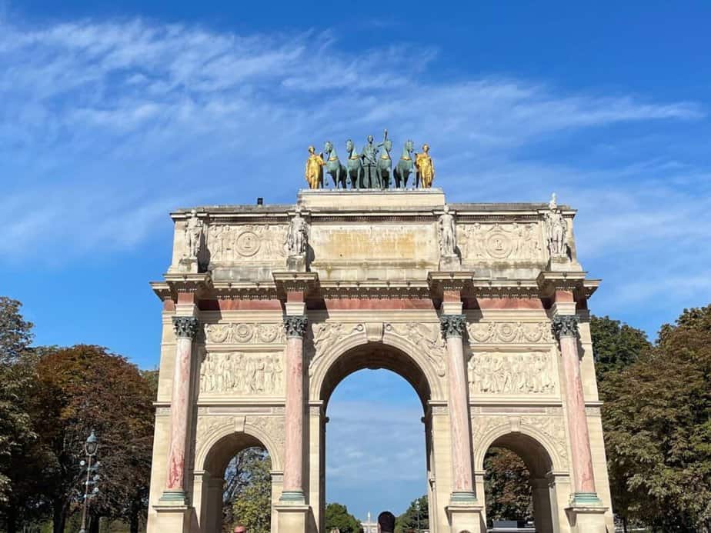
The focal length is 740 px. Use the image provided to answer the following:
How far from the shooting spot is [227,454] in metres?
29.8

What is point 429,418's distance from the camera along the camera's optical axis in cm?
2869

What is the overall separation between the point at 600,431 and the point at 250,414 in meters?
12.9

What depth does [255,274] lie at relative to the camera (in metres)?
29.2

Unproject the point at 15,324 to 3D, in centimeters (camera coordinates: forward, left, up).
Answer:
(3997, 1845, -318)

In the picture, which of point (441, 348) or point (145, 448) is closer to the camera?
point (441, 348)

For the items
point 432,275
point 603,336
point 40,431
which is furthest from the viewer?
point 603,336

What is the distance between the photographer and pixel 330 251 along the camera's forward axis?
29594 mm

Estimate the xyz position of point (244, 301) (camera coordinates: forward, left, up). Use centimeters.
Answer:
(2891, 437, -136)

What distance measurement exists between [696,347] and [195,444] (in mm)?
22558

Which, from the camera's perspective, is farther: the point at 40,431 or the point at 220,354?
the point at 40,431

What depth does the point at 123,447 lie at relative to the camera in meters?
41.7

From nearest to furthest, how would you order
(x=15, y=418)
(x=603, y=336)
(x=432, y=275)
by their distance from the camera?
(x=432, y=275) < (x=15, y=418) < (x=603, y=336)

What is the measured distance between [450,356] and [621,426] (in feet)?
41.0

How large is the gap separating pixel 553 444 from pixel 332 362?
8698mm

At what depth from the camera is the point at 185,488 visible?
26.1m

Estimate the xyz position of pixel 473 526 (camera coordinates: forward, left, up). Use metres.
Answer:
(24.67, -3.96, -8.72)

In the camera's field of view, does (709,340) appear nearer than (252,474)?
Yes

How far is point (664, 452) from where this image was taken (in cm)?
3216

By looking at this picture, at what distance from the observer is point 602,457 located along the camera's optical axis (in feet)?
87.4

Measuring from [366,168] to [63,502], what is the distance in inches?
995

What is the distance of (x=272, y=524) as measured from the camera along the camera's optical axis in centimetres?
2534

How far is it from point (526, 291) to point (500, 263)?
155cm
